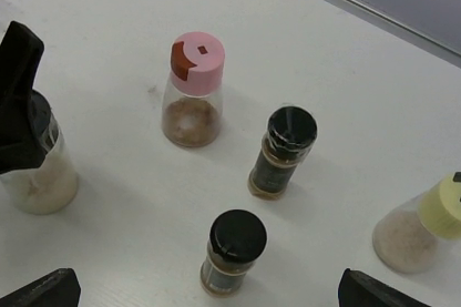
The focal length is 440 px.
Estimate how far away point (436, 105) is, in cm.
51.3
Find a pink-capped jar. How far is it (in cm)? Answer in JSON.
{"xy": [196, 88], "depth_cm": 38.1}
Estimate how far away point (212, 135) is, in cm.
45.4
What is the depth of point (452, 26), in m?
0.551
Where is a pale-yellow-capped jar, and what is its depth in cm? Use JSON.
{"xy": [439, 224], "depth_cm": 34.5}
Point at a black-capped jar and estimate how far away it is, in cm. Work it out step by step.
Location: (282, 152)
Edge pixels: (261, 145), (302, 160)
Size in pixels = sqrt((302 - 261)**2 + (160 - 145)**2) = 44 px
True size ~ 3.6 cm
Distance from the camera = focal length * true size / size in pixels = 440 * 3.6 / 44 = 36.0 cm
